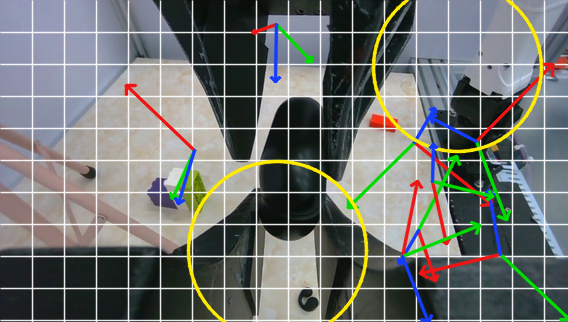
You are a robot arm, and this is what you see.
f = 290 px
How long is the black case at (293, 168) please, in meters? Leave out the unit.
0.06
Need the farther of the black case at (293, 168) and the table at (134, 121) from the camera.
table
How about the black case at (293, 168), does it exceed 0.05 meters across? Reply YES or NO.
NO
